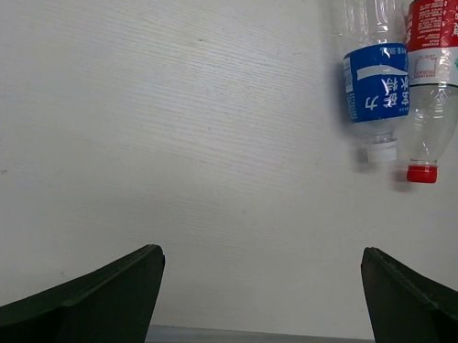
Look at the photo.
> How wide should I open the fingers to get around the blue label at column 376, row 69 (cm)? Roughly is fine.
6
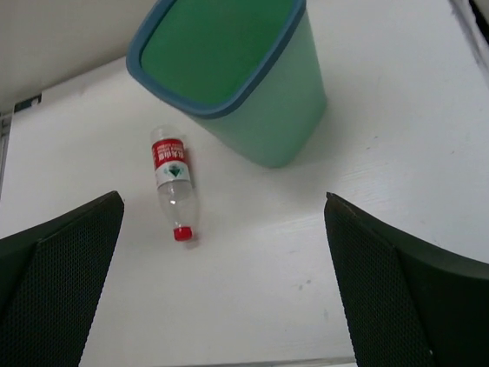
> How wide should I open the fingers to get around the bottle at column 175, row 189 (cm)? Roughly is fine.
6
